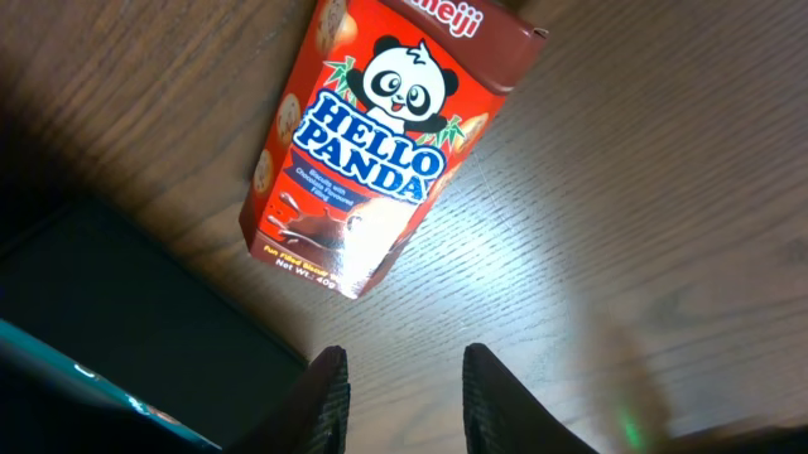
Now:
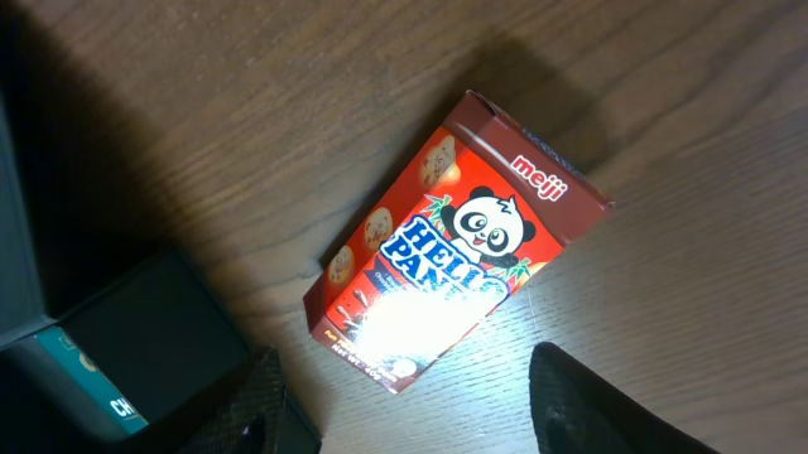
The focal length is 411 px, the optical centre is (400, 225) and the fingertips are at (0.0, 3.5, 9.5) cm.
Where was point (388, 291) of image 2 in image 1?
[315, 188]
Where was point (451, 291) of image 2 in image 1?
[382, 173]
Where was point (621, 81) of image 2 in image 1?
out of view
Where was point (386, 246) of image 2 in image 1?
[299, 135]
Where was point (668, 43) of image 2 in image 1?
out of view
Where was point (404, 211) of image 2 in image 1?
[308, 89]
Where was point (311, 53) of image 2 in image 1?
out of view
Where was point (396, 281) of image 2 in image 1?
[321, 174]
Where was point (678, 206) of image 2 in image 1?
[626, 30]
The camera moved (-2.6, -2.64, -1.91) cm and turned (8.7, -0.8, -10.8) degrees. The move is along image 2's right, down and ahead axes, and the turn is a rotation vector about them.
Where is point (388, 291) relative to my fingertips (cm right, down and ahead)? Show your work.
Match in image 1: (315, 188)
Lens distortion: small
Corrected for the turn = (315, 188) rotated by (-8.7, 0.8, 10.8) degrees = (324, 236)
Disparity in x = 324 - 388 = -64 px
Pixels from centre = 324 - 400 = -76 px
Depth = (focal length * move right - pixels from centre * move ahead) / disparity = (411 * (-2.6) - (-76) * (-1.91)) / (-64) = (-1068.6 - 145.16) / (-64) = -1213.76 / (-64) = 19.0 cm
Right of the camera = (x - centre x) * depth / focal length = (388 - 400) * 19.0 / 411 = -0.6 cm
Down from the camera = (y - centre y) * depth / focal length = (291 - 225) * 19.0 / 411 = 3.1 cm
From the fingertips = (right, down, depth) - fingertips = (-0.6, 3.1, 19.0) - (0.0, 3.5, 9.5) = (-0.6, -0.4, 9.5) cm
Between the fingers? no
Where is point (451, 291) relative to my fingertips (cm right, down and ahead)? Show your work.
Match in image 1: (382, 173)
Lens distortion: small
Corrected for the turn = (382, 173) rotated by (-8.7, 0.8, 10.8) degrees = (392, 233)
Disparity in x = 392 - 451 = -59 px
Pixels from centre = 392 - 400 = -8 px
Depth = (focal length * move right - pixels from centre * move ahead) / disparity = (411 * (-2.6) - (-8) * (-1.91)) / (-59) = (-1068.6 - 15.28) / (-59) = -1083.88 / (-59) = 18.4 cm
Right of the camera = (x - centre x) * depth / focal length = (451 - 400) * 18.4 / 411 = 2.3 cm
Down from the camera = (y - centre y) * depth / focal length = (291 - 225) * 18.4 / 411 = 3.0 cm
From the fingertips = (right, down, depth) - fingertips = (2.3, 3.0, 18.4) - (0.0, 3.5, 9.5) = (2.3, -0.5, 8.9) cm
Between the fingers? no
